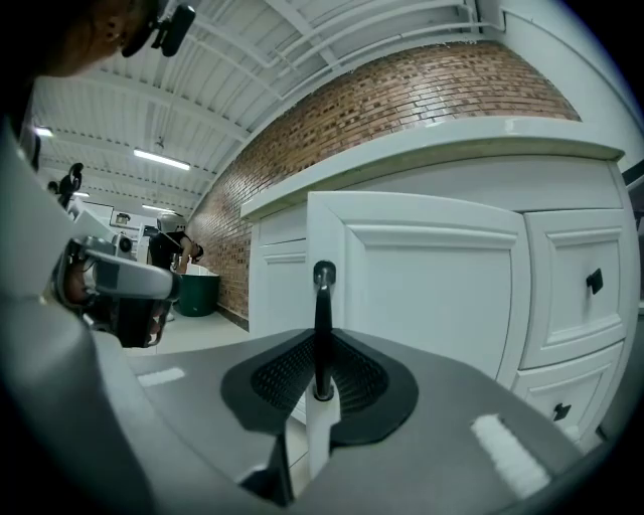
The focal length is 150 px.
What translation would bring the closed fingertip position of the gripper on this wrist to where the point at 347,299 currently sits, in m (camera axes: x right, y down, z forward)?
(0.027, -0.016, 0.018)

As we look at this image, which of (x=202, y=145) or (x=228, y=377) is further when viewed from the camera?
(x=202, y=145)

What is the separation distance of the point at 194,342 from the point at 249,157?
7.351 feet

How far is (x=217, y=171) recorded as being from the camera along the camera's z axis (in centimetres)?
278.1

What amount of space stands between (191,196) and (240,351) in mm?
5597

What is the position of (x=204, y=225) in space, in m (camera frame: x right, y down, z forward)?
(-2.613, -0.659, 2.831)

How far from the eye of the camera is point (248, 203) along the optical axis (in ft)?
1.406

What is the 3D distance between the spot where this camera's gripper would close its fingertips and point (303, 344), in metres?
0.020

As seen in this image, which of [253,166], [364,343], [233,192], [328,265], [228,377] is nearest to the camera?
[228,377]

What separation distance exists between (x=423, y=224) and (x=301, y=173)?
10.53 inches

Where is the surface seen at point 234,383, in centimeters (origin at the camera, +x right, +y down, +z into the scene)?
(-3.2, 4.6, 4.1)

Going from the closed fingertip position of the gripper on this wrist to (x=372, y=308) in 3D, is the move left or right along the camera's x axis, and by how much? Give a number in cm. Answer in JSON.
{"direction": "right", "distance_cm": 5.3}

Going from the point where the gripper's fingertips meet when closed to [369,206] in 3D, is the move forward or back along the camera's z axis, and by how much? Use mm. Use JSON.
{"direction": "forward", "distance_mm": 19}

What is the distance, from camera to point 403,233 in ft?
0.410

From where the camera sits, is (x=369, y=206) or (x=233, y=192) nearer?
(x=369, y=206)

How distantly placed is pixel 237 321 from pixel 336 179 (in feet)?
6.086

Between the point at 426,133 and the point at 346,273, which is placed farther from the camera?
the point at 426,133

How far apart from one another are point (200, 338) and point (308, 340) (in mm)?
1679

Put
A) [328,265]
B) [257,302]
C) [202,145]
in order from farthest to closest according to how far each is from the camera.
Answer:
[202,145] > [257,302] > [328,265]

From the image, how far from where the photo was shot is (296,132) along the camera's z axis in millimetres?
1165

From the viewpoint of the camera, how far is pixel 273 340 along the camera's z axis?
0.272 ft

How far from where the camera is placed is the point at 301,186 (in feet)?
0.961

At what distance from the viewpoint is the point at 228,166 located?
227.4 centimetres

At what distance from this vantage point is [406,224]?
0.124m

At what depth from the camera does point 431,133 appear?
0.506 ft

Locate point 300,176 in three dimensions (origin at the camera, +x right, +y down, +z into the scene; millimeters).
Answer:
(-49, -168, 300)

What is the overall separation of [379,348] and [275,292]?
1.127 ft
